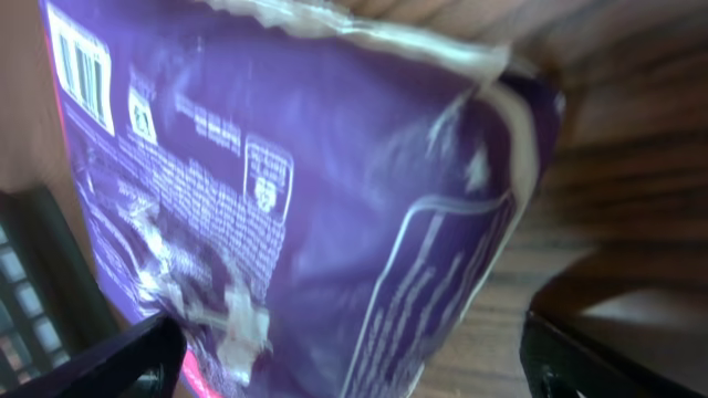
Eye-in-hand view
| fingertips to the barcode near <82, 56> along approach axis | 14 millimetres |
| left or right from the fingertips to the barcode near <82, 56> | left |
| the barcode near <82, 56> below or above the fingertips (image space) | above |
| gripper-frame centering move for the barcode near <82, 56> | left: 61 millimetres, up: 67 millimetres |
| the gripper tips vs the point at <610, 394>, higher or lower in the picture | higher |
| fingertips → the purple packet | 51 millimetres |
